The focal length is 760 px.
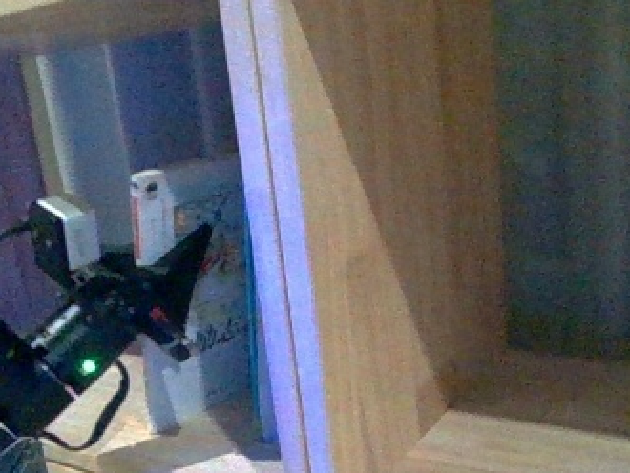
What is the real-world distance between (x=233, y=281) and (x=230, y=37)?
252mm

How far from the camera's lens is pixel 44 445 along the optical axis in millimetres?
616

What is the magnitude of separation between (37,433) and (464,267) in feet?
1.11

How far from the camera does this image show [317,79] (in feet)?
1.36

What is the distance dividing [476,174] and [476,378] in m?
0.17

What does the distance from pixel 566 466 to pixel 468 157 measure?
24.0 centimetres

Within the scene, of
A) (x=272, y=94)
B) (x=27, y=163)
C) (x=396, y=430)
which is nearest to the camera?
(x=272, y=94)

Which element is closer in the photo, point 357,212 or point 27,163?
point 357,212

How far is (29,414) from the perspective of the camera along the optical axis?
46.8cm

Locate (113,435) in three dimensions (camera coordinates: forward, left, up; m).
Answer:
(0.607, 0.165, -0.164)

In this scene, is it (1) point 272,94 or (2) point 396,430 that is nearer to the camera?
(1) point 272,94

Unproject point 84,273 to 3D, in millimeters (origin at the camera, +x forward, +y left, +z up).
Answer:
(507, 155, -25)

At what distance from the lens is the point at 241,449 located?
1.834 feet

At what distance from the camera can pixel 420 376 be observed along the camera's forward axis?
1.775 ft

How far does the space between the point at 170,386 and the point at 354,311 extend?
0.21m

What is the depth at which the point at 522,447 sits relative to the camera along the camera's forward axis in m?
0.52

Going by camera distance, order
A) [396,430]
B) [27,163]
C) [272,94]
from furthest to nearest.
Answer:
[27,163]
[396,430]
[272,94]

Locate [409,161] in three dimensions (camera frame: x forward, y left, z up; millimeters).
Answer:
(509, -62, 49)

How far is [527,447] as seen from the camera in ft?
1.71

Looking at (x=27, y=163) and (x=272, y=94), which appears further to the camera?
(x=27, y=163)

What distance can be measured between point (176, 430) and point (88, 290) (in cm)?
16.3

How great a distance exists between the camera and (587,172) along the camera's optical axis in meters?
0.69

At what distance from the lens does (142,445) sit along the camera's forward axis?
585 mm
